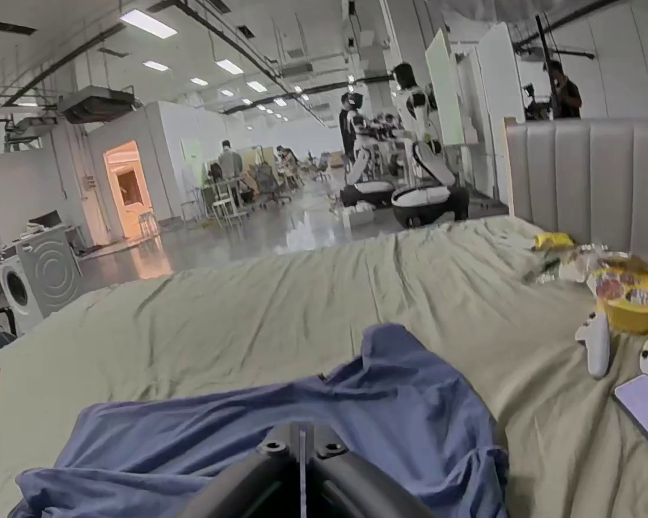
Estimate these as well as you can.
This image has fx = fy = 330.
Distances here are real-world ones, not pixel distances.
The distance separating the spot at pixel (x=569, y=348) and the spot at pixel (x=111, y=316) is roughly 1213 millimeters.
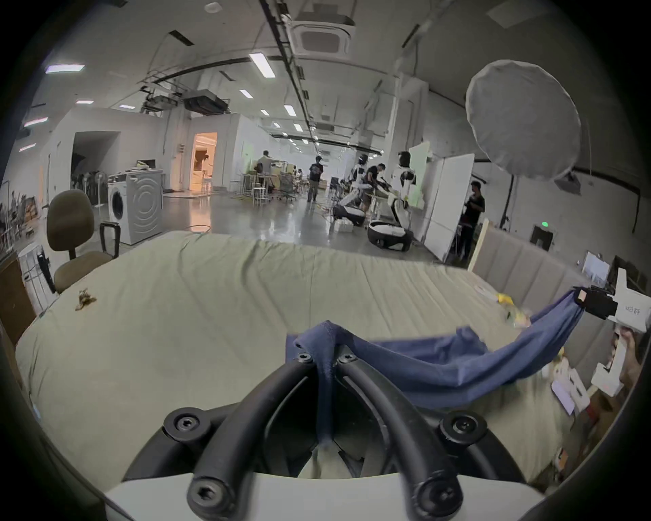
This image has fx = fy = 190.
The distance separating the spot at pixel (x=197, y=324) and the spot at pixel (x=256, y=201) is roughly 5461 millimeters.
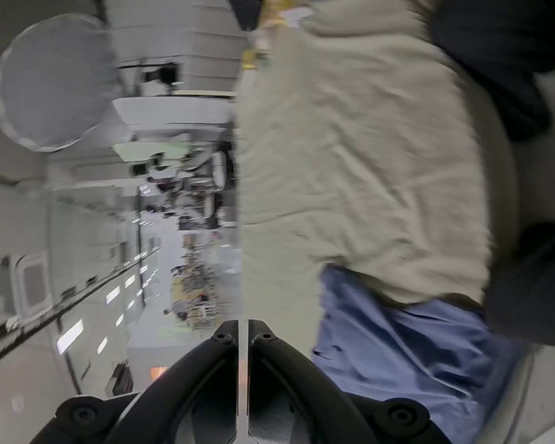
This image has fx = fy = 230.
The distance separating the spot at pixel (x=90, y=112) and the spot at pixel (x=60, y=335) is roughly 4412 millimeters.
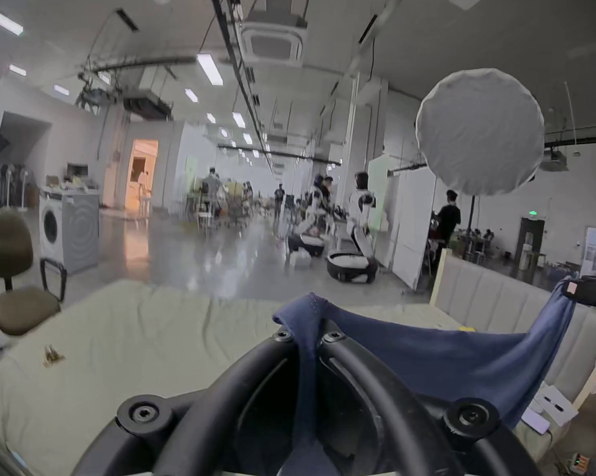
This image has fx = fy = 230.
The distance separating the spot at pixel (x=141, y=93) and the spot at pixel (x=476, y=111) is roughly 7310 millimeters.
